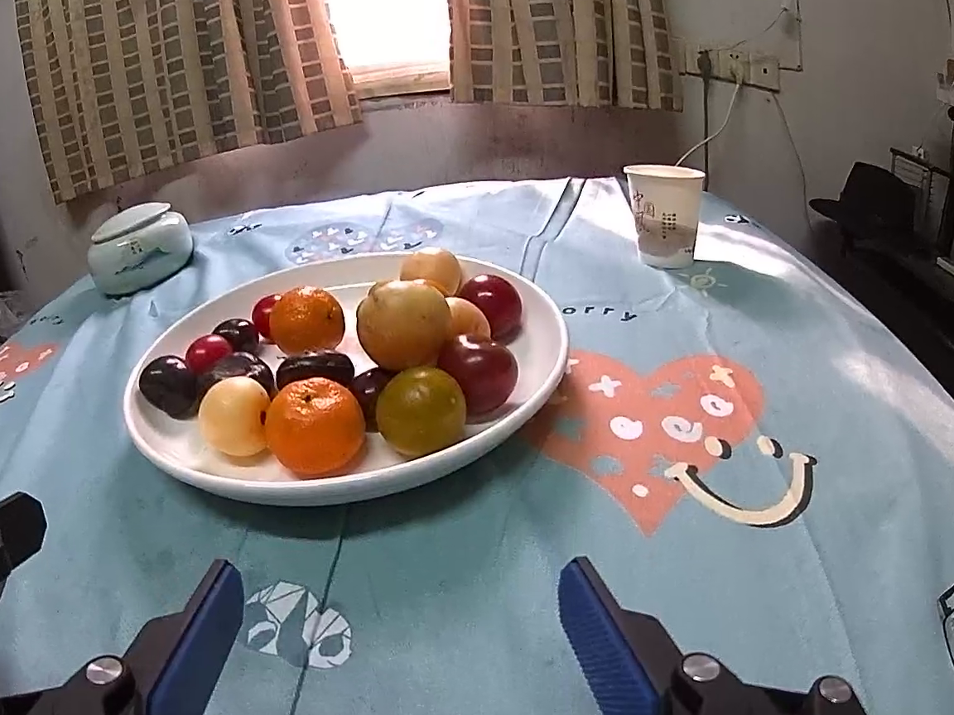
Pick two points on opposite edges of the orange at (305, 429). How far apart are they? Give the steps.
Physical span ≈ 4.4 cm
Endpoints: (266, 439), (362, 415)
Apparent span = √((362 − 266)² + (439 − 415)²) = 99 px
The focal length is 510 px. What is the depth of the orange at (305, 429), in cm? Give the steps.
Distance = focal length × physical span / apparent span = 510 × 4.4 / 99 = 22.7 cm
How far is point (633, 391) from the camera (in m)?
0.257
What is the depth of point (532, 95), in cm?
78.6
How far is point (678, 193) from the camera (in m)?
0.334
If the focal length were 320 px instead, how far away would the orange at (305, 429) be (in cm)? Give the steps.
Distance = focal length × physical span / apparent span = 320 × 4.4 / 99 = 14.2 cm
